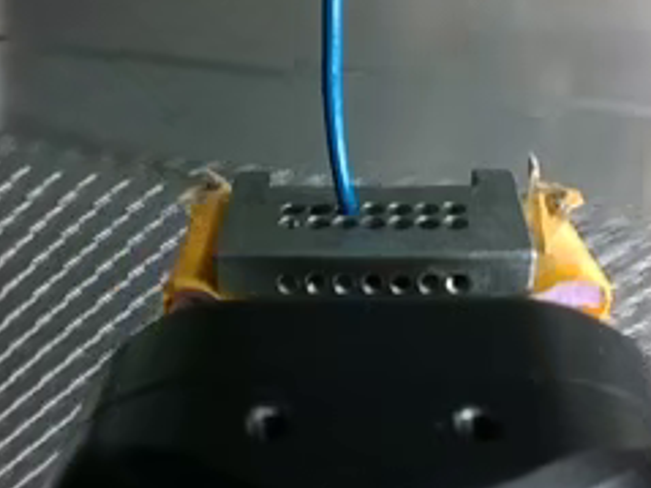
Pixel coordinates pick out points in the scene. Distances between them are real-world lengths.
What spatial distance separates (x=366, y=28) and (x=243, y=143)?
0.090 meters

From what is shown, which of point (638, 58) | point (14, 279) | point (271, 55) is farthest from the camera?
point (14, 279)

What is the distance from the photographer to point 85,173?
18.44 inches

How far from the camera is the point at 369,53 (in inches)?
16.35

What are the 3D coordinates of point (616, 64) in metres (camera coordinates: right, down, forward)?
(0.141, -0.087, 0.395)

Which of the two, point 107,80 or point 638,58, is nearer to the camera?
point 638,58

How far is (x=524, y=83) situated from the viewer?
406 millimetres

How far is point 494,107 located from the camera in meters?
0.413

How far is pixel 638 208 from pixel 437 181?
0.104 metres

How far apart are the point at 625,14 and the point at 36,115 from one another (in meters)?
0.313

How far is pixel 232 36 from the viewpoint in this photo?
1.397ft

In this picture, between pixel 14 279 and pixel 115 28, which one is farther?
pixel 14 279

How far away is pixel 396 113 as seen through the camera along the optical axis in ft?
1.389

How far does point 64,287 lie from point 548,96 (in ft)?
0.988

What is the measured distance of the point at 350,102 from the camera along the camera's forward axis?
426mm

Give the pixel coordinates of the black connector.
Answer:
[371, 235]

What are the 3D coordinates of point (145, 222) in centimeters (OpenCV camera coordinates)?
(-10.3, -1.2, 47.2)

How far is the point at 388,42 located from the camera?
1.351ft
